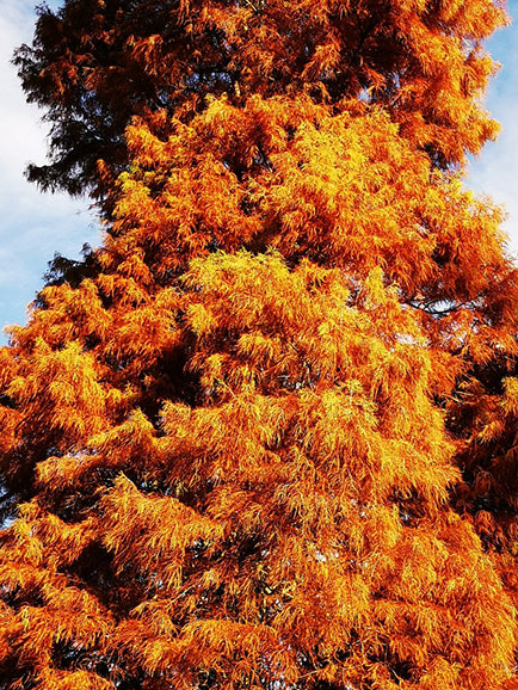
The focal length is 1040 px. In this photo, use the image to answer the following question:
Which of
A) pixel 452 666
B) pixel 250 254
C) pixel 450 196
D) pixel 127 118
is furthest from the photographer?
pixel 127 118

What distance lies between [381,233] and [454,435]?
5.74ft

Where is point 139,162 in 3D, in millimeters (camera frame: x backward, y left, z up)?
(-10005, 1109, 1647)

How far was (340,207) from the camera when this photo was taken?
26.8ft

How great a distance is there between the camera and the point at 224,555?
6.91 meters

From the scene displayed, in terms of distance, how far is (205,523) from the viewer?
6664 millimetres

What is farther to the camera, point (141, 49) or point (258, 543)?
point (141, 49)

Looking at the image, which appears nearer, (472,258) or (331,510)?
(331,510)

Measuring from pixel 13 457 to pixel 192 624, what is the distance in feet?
9.91

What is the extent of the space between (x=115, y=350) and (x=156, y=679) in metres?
2.82

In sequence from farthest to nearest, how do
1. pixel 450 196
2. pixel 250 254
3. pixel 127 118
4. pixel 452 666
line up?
pixel 127 118 > pixel 450 196 > pixel 250 254 > pixel 452 666

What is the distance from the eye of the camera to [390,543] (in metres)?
6.73

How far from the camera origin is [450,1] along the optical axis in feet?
33.9

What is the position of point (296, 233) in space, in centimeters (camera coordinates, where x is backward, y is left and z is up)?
(-835, -30, 85)

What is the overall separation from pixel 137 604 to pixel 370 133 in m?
4.64

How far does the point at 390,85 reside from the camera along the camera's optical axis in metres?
10.8

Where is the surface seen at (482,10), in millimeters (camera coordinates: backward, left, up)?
(-10770, -2198, 3228)

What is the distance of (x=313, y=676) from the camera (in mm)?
6820

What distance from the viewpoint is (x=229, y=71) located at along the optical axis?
35.6 feet

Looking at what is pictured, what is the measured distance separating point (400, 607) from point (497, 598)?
724 millimetres

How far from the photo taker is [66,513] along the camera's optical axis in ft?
26.9

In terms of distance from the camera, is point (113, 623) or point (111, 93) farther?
point (111, 93)

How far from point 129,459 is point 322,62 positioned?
14.7 feet
